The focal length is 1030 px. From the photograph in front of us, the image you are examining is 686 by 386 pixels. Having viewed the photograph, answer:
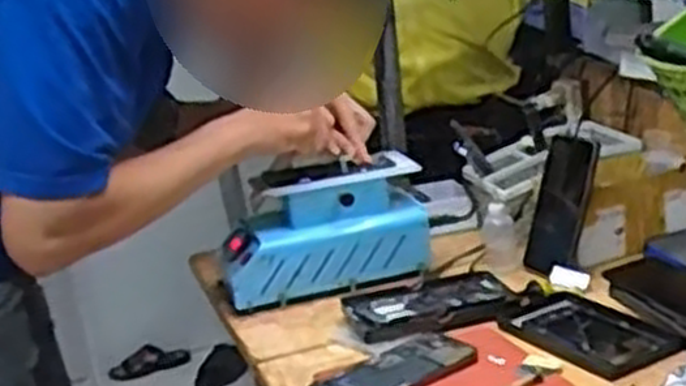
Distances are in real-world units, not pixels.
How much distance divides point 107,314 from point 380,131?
46.73 inches

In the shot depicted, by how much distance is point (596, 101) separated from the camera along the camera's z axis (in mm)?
1316

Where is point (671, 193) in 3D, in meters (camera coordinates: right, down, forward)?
(0.380, 0.001, 1.177)

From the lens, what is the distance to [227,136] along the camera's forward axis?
1058 mm

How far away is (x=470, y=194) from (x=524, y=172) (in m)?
0.087

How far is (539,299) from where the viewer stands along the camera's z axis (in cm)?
107.6

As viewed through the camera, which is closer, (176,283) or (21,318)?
(21,318)

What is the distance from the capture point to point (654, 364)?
35.94 inches

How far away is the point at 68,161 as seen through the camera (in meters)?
0.955

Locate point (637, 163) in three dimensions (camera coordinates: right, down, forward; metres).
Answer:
(0.362, -0.036, 1.251)

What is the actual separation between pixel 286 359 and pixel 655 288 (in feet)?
1.702

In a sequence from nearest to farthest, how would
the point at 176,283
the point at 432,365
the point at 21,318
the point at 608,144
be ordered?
the point at 432,365, the point at 21,318, the point at 608,144, the point at 176,283

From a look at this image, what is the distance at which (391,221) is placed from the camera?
1.183 m

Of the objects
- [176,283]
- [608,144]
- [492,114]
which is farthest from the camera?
[176,283]

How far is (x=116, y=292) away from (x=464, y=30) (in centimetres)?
113.8

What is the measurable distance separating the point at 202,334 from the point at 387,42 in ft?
4.836

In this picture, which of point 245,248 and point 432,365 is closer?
point 432,365

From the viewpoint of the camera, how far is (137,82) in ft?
3.393

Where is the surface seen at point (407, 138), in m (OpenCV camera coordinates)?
(0.088, -0.074, 1.404)

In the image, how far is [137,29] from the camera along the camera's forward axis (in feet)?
3.261

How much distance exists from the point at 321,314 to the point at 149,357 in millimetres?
1501

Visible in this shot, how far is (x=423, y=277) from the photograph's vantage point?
1173mm

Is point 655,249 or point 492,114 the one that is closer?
point 655,249
